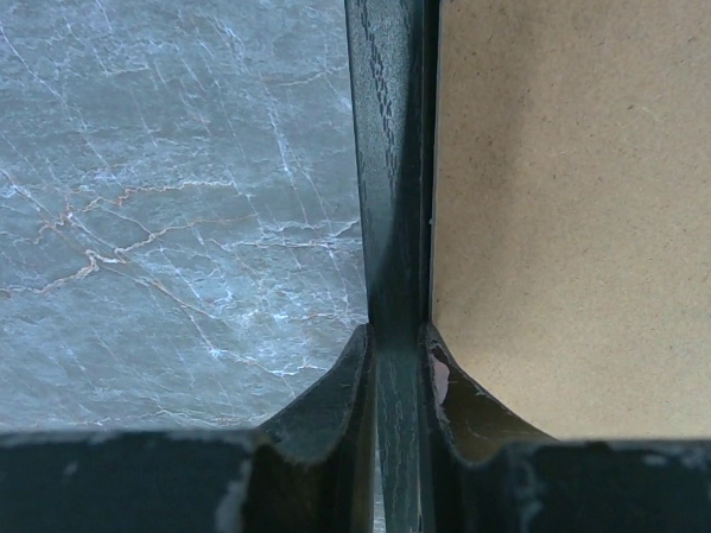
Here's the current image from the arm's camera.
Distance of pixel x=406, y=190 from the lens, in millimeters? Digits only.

121

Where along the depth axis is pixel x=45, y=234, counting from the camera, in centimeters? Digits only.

18.1

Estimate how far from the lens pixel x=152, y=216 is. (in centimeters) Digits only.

16.3

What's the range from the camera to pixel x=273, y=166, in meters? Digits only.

0.139

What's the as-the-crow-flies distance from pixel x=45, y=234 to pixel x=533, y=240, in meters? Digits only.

0.158

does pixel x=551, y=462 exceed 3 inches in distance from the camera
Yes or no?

No.

